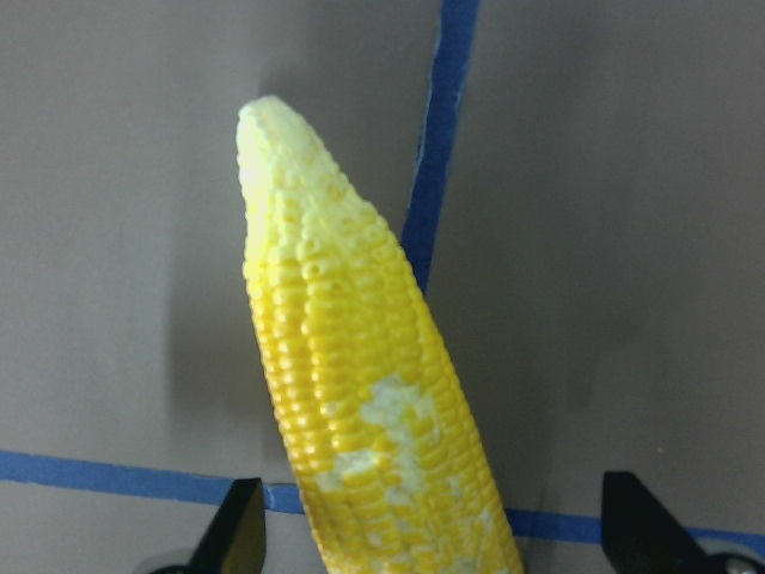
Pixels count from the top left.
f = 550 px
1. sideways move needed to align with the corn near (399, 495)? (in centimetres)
Left by 0.9 cm.
